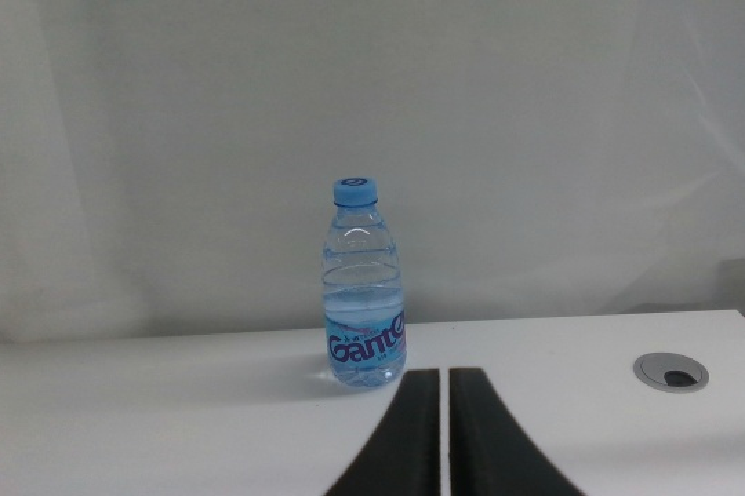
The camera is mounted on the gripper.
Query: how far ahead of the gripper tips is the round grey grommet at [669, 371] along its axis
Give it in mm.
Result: about 348mm
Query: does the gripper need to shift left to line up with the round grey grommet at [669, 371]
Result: nope
